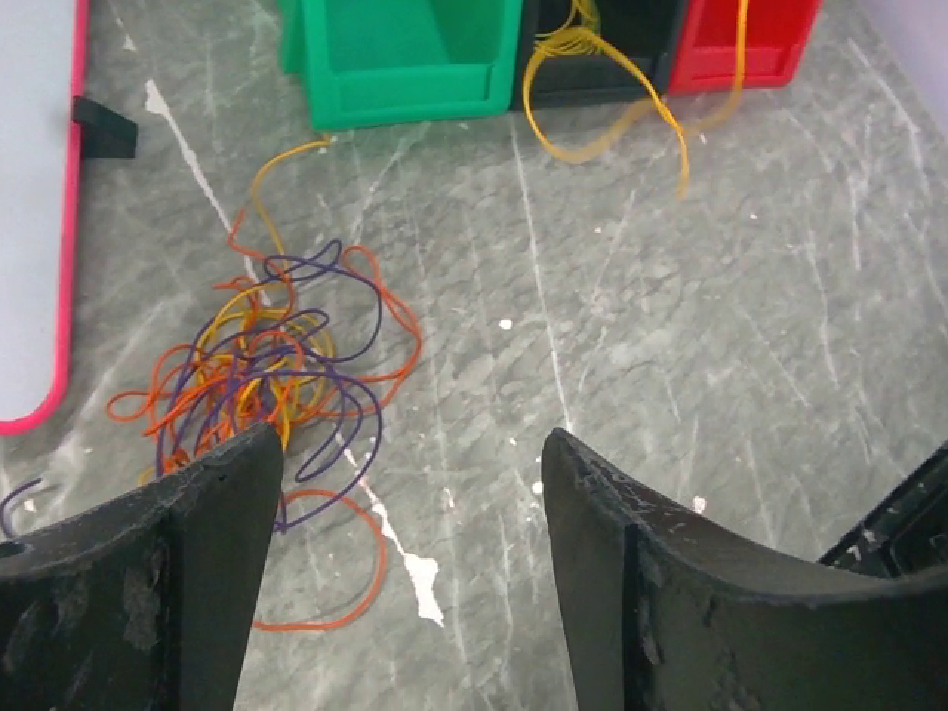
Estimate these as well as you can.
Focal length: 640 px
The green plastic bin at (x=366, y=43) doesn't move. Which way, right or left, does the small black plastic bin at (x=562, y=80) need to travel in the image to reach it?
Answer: Left.
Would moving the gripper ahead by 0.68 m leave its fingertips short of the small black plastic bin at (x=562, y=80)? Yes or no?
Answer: No.
